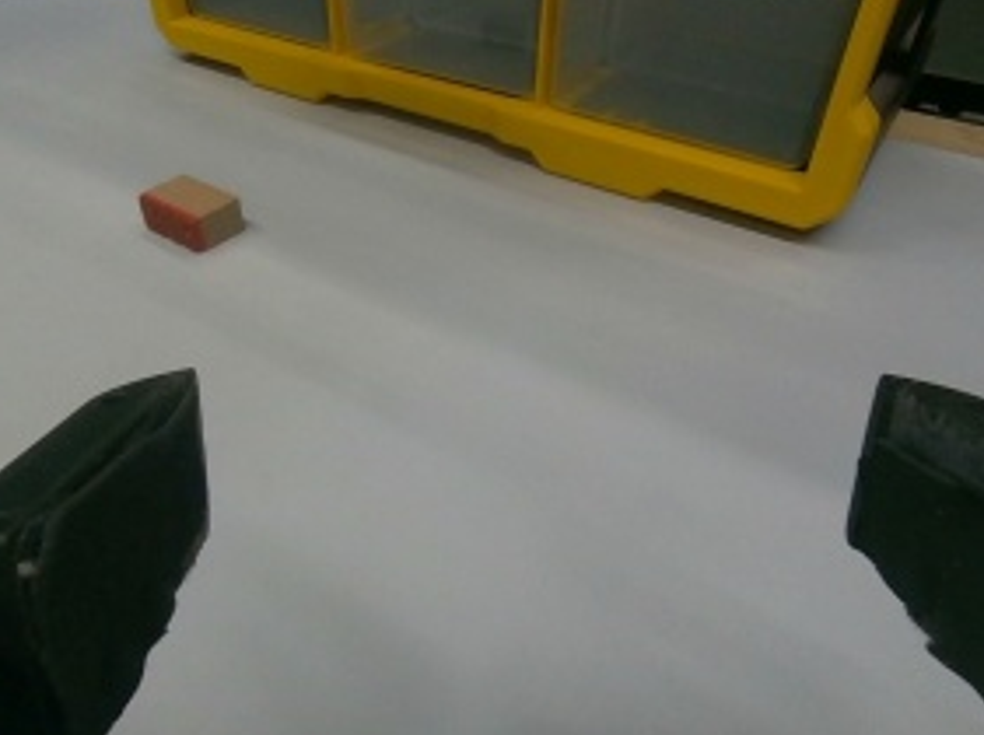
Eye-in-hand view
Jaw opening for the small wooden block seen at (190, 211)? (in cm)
2.5 cm
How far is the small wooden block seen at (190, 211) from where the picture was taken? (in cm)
29.7 cm
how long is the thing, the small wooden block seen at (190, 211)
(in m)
0.038 m
